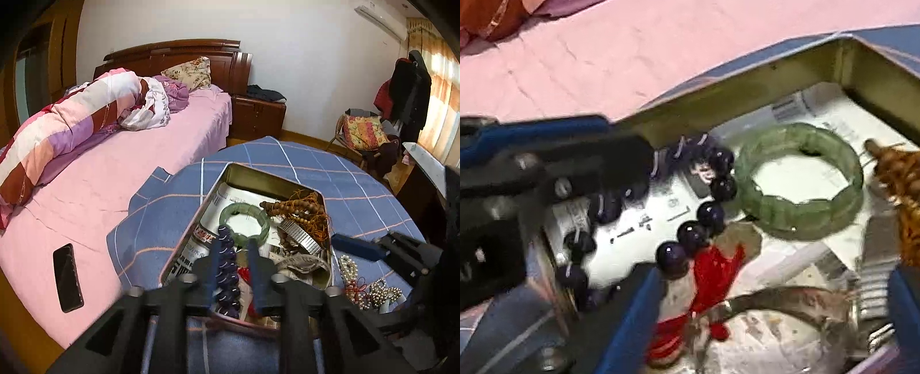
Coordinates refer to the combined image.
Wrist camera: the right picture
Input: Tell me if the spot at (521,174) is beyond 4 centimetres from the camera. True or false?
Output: true
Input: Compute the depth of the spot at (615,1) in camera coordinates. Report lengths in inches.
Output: about 32.1 inches
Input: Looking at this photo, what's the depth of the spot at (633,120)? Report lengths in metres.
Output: about 0.203 metres
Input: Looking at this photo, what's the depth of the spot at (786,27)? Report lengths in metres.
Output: about 0.633 metres
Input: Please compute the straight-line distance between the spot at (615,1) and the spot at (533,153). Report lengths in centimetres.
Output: about 79.5 centimetres
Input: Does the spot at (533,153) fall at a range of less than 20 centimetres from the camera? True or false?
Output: true
